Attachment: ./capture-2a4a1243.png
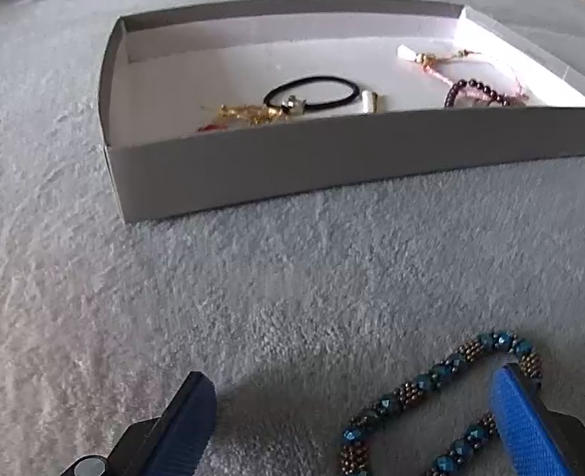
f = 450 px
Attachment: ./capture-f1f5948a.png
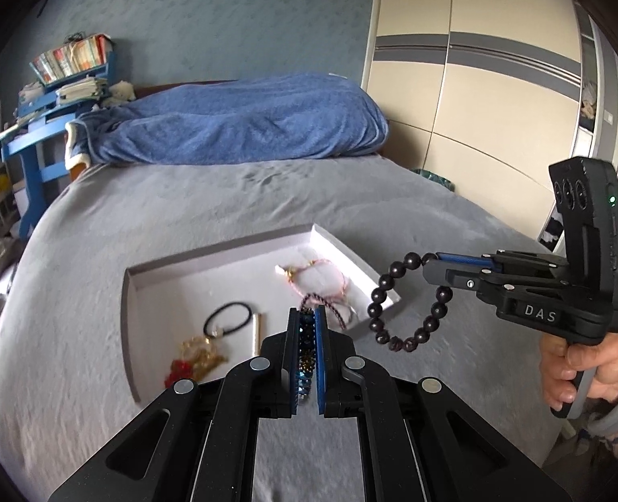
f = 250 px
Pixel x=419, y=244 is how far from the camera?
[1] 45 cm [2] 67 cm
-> 1
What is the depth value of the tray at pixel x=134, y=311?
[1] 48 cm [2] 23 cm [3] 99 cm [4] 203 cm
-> 2
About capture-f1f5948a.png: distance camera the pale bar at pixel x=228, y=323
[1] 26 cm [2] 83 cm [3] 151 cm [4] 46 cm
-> 1
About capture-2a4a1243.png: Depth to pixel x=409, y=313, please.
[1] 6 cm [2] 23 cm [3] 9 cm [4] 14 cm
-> 4
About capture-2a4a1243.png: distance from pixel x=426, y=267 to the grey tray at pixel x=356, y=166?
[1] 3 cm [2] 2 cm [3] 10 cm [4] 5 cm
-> 4
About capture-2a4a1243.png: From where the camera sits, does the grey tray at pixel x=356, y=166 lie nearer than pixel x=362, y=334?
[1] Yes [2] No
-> 2
